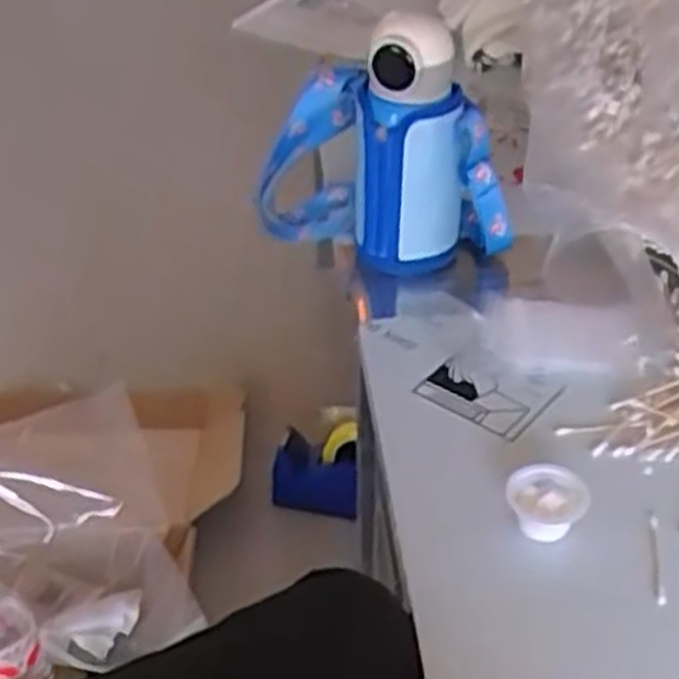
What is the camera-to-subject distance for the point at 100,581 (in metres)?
1.12

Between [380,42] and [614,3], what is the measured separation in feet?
0.71

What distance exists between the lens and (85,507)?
44.37 inches

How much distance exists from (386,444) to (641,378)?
20.7 centimetres

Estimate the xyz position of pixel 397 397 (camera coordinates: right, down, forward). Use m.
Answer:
(0.045, 0.045, 0.740)

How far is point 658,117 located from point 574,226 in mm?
114

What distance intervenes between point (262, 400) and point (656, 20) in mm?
817

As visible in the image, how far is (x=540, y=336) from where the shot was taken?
0.79 m

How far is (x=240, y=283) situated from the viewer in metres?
1.54

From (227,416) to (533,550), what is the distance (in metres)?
0.82

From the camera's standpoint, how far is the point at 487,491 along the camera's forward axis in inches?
26.09

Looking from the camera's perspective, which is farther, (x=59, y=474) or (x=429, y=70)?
(x=59, y=474)

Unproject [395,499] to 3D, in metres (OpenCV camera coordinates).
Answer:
(0.039, 0.111, 0.667)

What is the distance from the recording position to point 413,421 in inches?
28.41

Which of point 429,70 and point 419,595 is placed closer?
point 419,595

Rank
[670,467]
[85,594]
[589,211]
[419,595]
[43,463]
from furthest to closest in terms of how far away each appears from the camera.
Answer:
[43,463] → [85,594] → [589,211] → [670,467] → [419,595]

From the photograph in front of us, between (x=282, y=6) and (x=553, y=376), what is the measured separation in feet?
2.85

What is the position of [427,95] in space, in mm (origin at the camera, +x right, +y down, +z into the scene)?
(70, -189, 780)

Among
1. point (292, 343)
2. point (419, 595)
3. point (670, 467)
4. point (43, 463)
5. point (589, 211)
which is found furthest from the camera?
point (292, 343)

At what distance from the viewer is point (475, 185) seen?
2.763ft

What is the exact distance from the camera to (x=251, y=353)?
4.906ft

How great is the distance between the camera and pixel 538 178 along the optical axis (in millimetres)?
804
